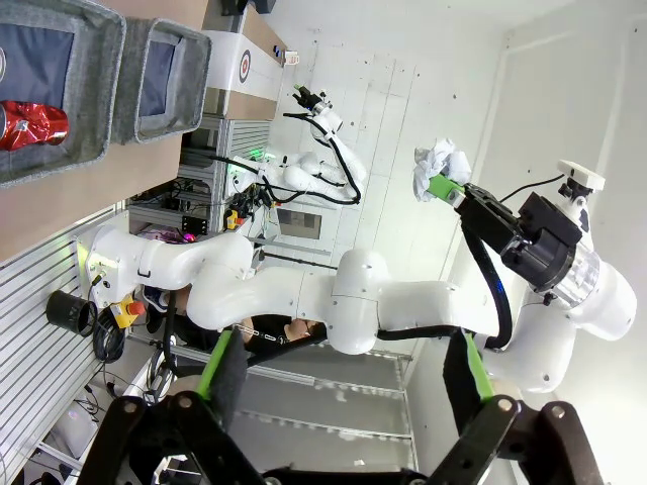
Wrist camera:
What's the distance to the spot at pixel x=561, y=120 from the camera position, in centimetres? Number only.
214.1
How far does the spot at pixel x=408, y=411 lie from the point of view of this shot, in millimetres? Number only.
3661
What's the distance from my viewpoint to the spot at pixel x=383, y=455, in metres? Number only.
3.047
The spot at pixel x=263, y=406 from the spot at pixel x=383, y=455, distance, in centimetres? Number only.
122.8
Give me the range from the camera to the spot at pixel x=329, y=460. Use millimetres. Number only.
2849
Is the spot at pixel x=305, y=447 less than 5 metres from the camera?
yep
